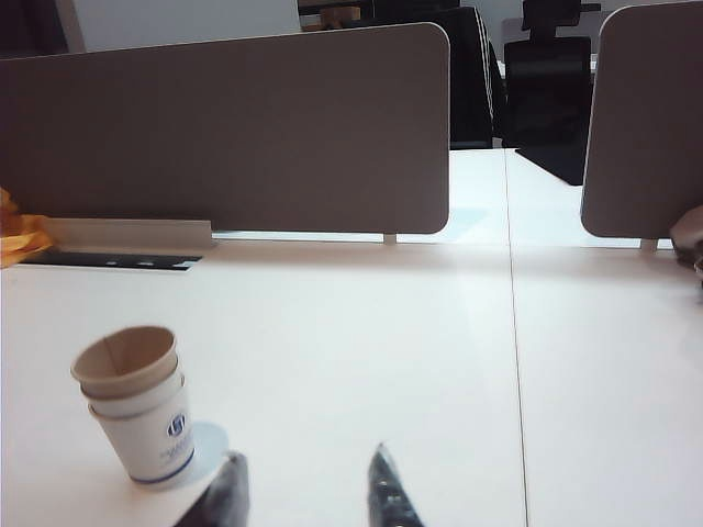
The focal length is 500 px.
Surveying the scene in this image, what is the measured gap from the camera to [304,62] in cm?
76.1

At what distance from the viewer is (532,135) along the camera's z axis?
2.93 m

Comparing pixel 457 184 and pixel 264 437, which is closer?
pixel 264 437

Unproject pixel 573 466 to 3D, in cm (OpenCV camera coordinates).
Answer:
(17.7, 16.7, 41.1)

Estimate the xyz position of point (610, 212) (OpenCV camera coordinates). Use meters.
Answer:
(0.381, -0.075, 0.759)

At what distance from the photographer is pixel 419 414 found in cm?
47.9

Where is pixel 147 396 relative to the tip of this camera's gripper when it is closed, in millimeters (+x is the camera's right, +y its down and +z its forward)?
(-148, 64, 280)

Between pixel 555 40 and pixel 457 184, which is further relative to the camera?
pixel 555 40

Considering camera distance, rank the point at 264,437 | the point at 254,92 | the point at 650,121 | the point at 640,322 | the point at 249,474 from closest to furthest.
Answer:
the point at 249,474 < the point at 264,437 < the point at 640,322 < the point at 650,121 < the point at 254,92

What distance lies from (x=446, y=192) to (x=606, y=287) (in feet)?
0.90

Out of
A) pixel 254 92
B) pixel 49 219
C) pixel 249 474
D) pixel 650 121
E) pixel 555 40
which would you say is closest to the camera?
pixel 249 474

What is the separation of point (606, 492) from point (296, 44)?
0.69m

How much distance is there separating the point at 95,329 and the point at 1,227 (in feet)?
1.54

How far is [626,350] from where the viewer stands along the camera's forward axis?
547 mm

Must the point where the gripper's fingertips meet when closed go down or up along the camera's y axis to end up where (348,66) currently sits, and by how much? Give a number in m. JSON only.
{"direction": "up", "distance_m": 0.330}

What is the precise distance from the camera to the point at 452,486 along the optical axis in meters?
0.40

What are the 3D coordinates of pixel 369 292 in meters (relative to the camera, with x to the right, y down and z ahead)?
(0.017, 0.044, 0.713)

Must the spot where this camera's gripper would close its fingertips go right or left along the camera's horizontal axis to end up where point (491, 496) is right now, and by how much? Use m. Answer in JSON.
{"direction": "right", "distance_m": 0.113}

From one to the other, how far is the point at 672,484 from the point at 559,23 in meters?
2.80

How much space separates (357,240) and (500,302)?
31.6cm

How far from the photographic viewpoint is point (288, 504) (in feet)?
1.30

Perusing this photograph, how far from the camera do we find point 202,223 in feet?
2.95

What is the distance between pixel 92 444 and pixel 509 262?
1.946 feet

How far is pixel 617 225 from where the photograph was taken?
0.76 meters

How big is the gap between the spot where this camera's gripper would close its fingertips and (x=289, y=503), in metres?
0.34

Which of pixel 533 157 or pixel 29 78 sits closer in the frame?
pixel 29 78

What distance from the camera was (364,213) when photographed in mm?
853
